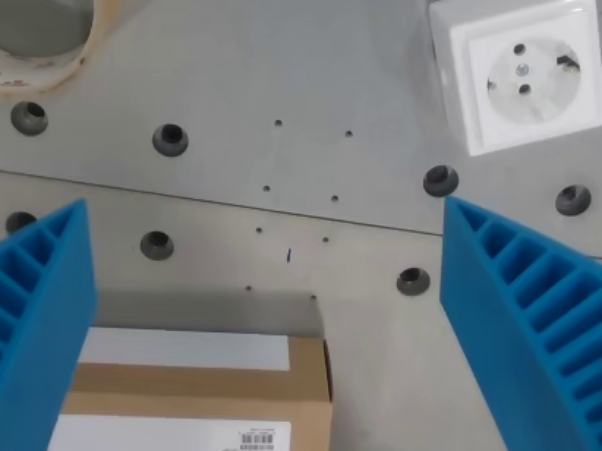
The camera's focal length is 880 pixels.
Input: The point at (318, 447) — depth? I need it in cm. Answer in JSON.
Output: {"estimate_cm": 45.5}
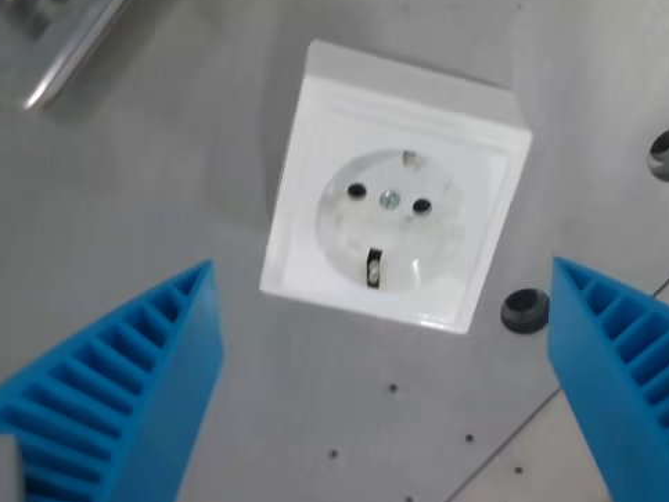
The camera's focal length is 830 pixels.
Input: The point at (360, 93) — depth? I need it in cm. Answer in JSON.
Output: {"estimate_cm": 21.2}
